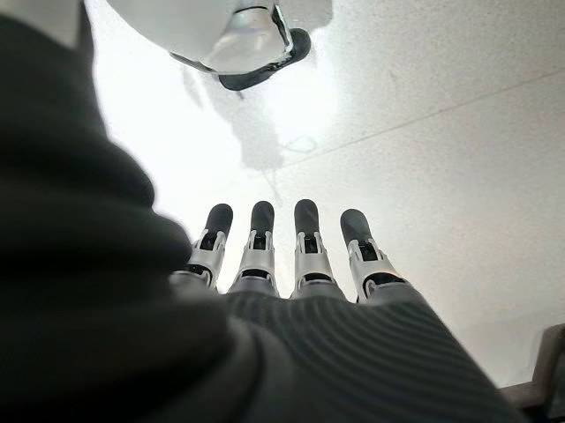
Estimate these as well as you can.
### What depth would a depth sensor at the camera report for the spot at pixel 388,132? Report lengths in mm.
Its depth is about 521 mm.

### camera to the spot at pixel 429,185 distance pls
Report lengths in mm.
Around 571 mm.

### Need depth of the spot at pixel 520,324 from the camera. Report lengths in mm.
Somewhere near 756 mm.

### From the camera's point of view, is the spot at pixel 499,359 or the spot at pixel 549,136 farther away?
The spot at pixel 499,359 is the more distant one.

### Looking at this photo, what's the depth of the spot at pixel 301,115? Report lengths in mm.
Estimated at 508 mm.

